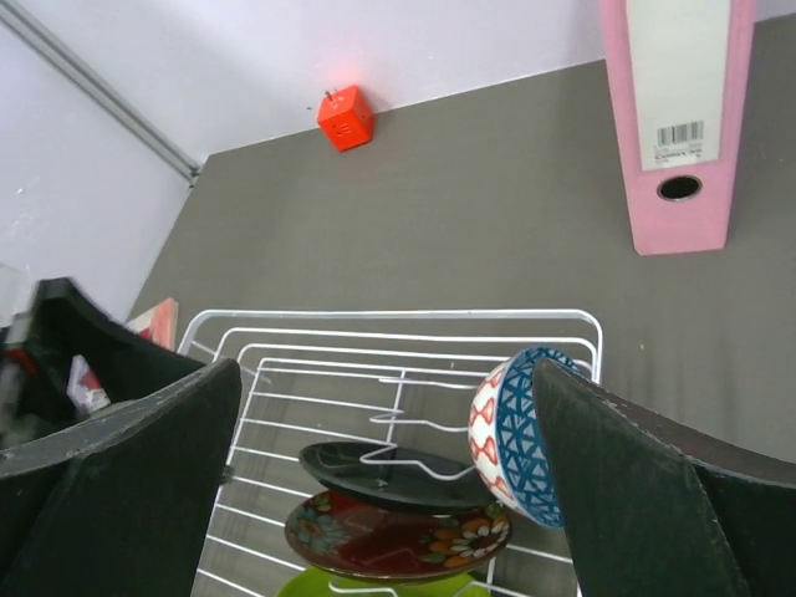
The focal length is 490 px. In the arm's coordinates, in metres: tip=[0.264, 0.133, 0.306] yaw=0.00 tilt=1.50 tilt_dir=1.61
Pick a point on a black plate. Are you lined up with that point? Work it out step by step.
Black plate: pixel (402, 488)
Where the gripper would land if lowered straight down: (530, 498)
Error right in the image ≈ -0.087 m
Error up in the image ≈ 0.017 m
Image right, in the arm's axes = (cos(yaw), sin(yaw)) = (cos(0.00), sin(0.00)) = (1.000, 0.000)
Image up, in the arm's axes = (-sin(yaw), cos(yaw)) = (0.000, 1.000)
Move = error right × image right + error up × image up = -0.087 × (1.000, 0.000) + 0.017 × (0.000, 1.000) = (-0.087, 0.017) m
New position = tip + move = (0.264, 0.133) + (-0.087, 0.017) = (0.177, 0.150) m
Distance to move = √((-0.087)² + 0.017²) = 0.089 m
Lined up (within 0.02 m)? 0.089 ≥ 0.02, so no
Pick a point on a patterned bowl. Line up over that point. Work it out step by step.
Patterned bowl: pixel (506, 447)
Where the gripper would land if lowered straight down: (530, 498)
Error right in the image ≈ -0.006 m
Error up in the image ≈ 0.026 m
Image right, in the arm's axes = (cos(yaw), sin(yaw)) = (cos(0.00), sin(0.00)) = (1.000, 0.000)
Image up, in the arm's axes = (-sin(yaw), cos(yaw)) = (0.000, 1.000)
Move = error right × image right + error up × image up = -0.006 × (1.000, 0.000) + 0.026 × (0.000, 1.000) = (-0.006, 0.026) m
New position = tip + move = (0.264, 0.133) + (-0.006, 0.026) = (0.258, 0.159) m
Distance to move = √((-0.006)² + 0.026²) = 0.027 m
Lined up before moving (within 0.02 m)? 0.027 ≥ 0.02, so no
